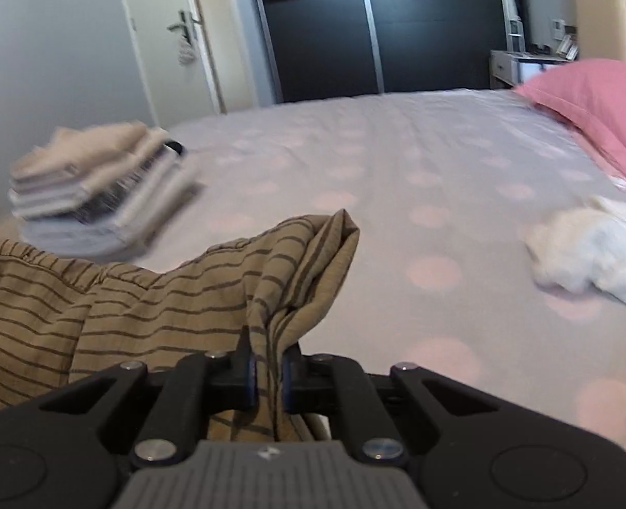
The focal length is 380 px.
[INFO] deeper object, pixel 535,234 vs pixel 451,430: Pixel 535,234.
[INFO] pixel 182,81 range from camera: 2.25 metres.
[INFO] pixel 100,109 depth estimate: 2.08 metres.
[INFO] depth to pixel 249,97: 2.36 metres.
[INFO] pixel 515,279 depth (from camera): 0.44 metres.
